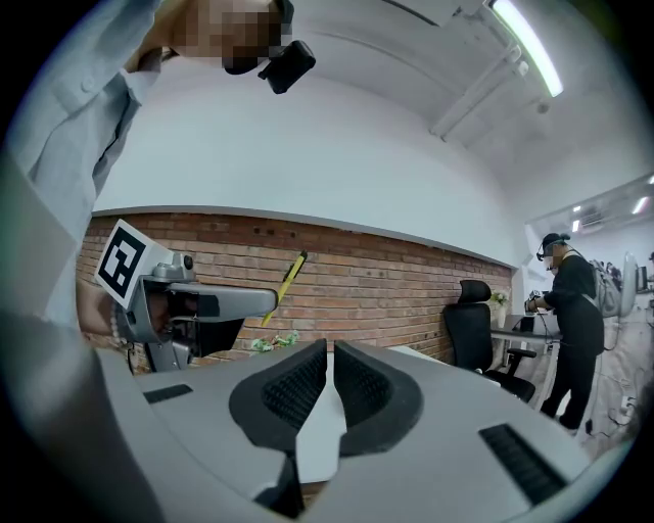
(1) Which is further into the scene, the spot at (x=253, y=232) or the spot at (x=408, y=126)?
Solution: The spot at (x=408, y=126).
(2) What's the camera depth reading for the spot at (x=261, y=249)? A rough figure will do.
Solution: 785 millimeters.
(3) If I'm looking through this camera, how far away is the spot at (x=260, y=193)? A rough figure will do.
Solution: 697 millimeters.
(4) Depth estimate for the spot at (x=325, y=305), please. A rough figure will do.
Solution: 818 millimeters.
